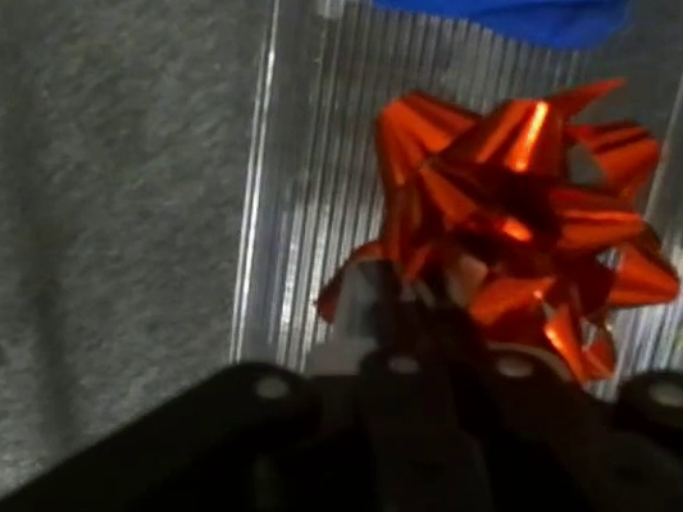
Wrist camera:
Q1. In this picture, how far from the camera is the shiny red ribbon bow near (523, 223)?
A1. 6.3 inches

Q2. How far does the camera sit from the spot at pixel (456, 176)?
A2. 6.4 inches

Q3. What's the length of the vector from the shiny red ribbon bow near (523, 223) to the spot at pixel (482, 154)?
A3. 0.6 inches

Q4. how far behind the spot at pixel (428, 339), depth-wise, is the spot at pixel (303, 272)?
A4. 4.0 inches

